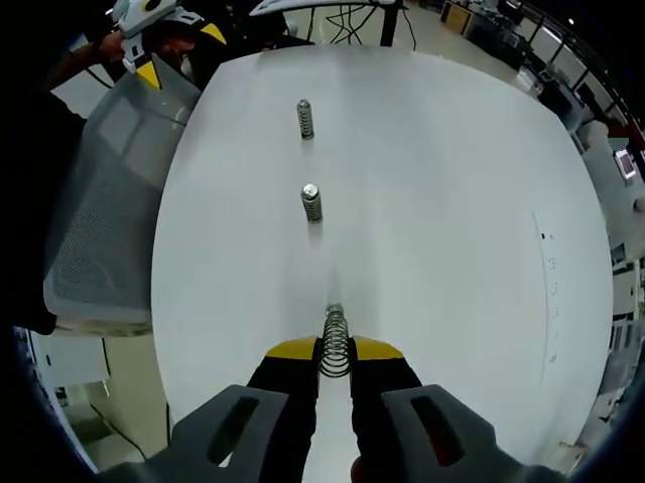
Seen from the camera, of the point at (366, 83) and the point at (465, 233) the further one is the point at (366, 83).
Seen from the camera, of the point at (442, 276) and the point at (450, 152) the further one is the point at (450, 152).
Seen from the camera, of the point at (400, 308) and the point at (331, 96) the further one is the point at (331, 96).
